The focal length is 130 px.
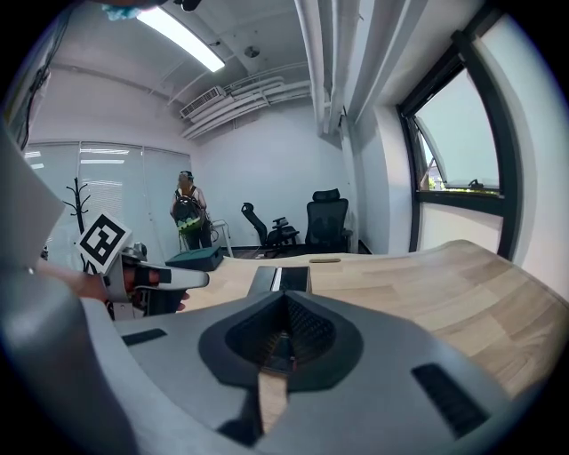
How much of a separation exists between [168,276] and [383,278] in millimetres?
460

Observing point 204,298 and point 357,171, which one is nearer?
point 204,298

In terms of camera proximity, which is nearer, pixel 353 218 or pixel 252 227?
pixel 353 218

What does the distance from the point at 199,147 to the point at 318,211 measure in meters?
2.980

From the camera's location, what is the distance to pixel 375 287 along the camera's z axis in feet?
0.931

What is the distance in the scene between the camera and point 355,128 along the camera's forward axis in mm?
1528

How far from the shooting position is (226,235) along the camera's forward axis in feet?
7.357

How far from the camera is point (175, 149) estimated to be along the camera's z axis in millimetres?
2050

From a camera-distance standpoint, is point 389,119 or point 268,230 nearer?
point 389,119

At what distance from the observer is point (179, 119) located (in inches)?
77.44

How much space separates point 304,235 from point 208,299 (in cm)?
211.5

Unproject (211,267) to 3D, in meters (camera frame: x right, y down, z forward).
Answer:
(-0.304, 0.178, 0.507)

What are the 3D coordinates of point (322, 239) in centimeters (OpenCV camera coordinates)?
(43.3, 16.2, 148.8)

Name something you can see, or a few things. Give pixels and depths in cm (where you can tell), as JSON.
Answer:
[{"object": "phone", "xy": [282, 278], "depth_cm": 25.6}, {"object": "backpack", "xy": [188, 214]}]

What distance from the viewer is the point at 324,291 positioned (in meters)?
0.317

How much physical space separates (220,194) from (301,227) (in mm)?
1774

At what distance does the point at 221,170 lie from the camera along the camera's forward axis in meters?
2.482

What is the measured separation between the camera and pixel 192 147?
95.49 inches
